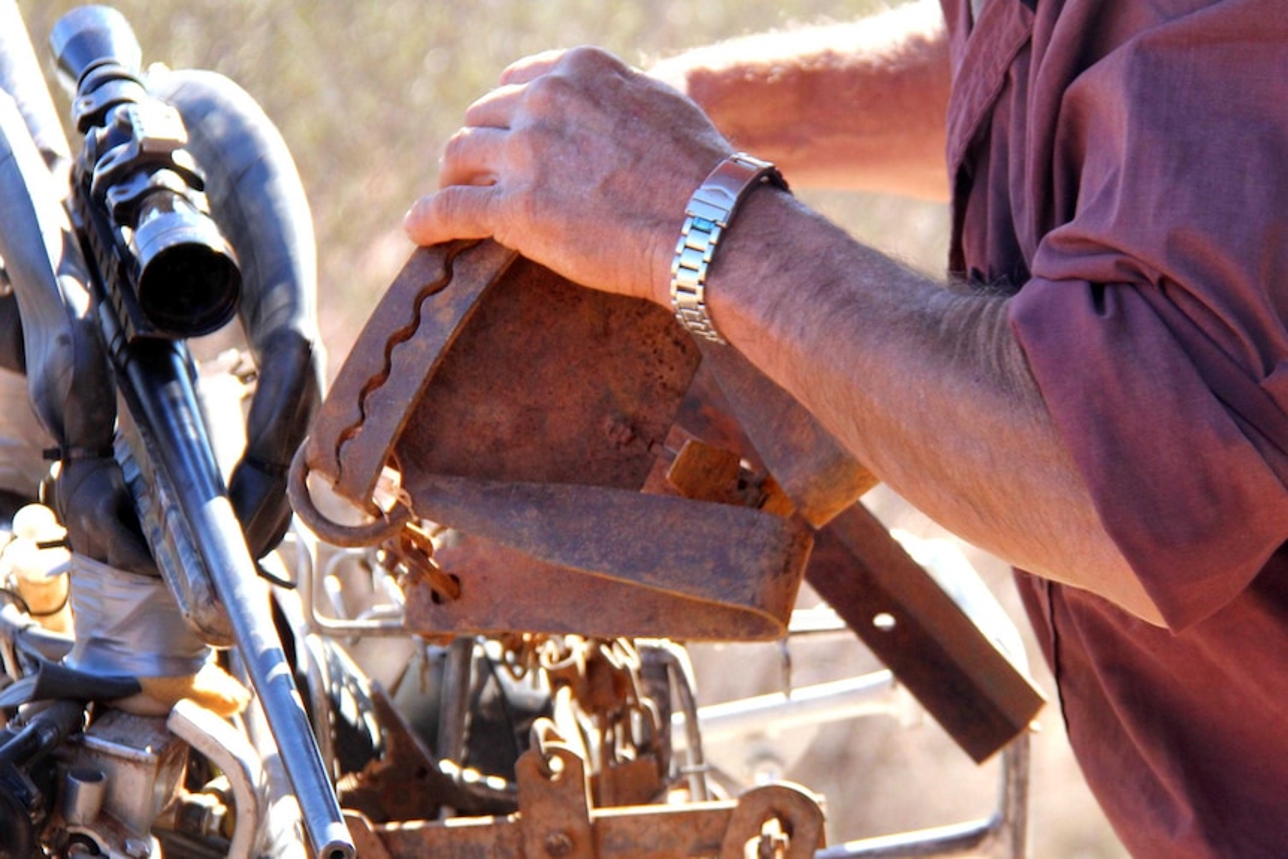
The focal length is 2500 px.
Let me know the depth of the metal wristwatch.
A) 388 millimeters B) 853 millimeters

B) 853 millimeters

